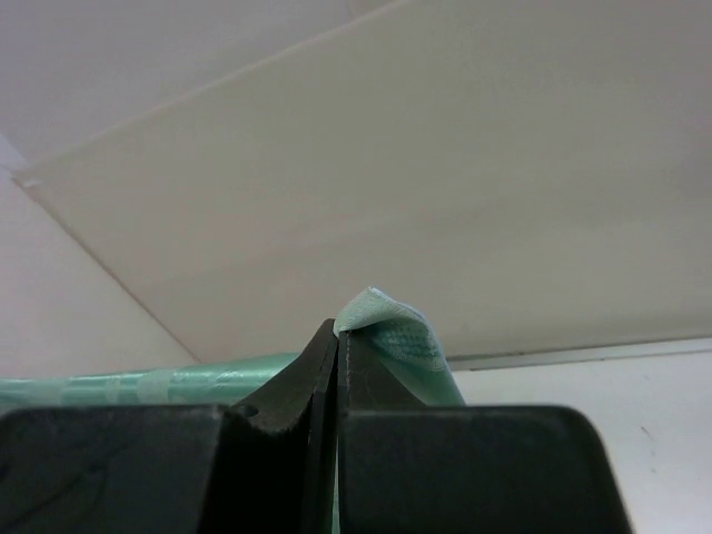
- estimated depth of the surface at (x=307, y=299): 77.8 centimeters
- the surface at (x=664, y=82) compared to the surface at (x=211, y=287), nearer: the surface at (x=664, y=82)
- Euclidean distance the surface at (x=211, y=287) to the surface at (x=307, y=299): 18.6 centimeters
